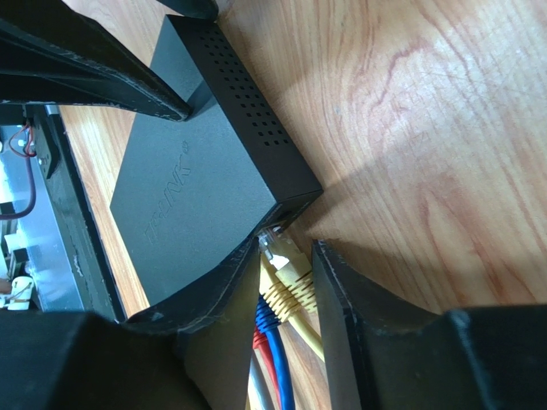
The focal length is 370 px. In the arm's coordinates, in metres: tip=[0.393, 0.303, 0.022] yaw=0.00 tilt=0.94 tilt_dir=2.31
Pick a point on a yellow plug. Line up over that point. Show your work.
Yellow plug: pixel (283, 269)
Spot straight below the gripper: (290, 246)
Offset right in the picture ≈ -0.001 m
Offset up in the picture ≈ -0.009 m
Picture right, in the arm's axes = (cos(yaw), sin(yaw)) = (cos(0.00), sin(0.00)) = (1.000, 0.000)
Picture up, in the arm's axes = (-sin(yaw), cos(yaw)) = (0.000, 1.000)
Move = offset right × picture right + offset up × picture up = -0.001 × (1.000, 0.000) + (-0.009) × (0.000, 1.000) = (-0.001, -0.009) m
Goal = tip + move = (0.393, 0.303) + (-0.001, -0.009) = (0.392, 0.294) m
Length of the move = √((-0.001)² + (-0.009)²) = 0.009 m
Already lined up (within 0.02 m)? 0.009 < 0.02, so yes
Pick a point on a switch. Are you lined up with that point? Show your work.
Switch: pixel (189, 188)
Spot straight below the gripper: (290, 246)
Offset right in the picture ≈ -0.053 m
Offset up in the picture ≈ 0.019 m
Picture right, in the arm's axes = (cos(yaw), sin(yaw)) = (cos(0.00), sin(0.00)) = (1.000, 0.000)
Picture up, in the arm's axes = (-sin(yaw), cos(yaw)) = (0.000, 1.000)
Move = offset right × picture right + offset up × picture up = -0.053 × (1.000, 0.000) + 0.019 × (0.000, 1.000) = (-0.053, 0.019) m
Goal = tip + move = (0.393, 0.303) + (-0.053, 0.019) = (0.340, 0.322) m
Length of the move = √((-0.053)² + 0.019²) = 0.056 m
Lined up (within 0.02 m)? 0.056 ≥ 0.02, so no
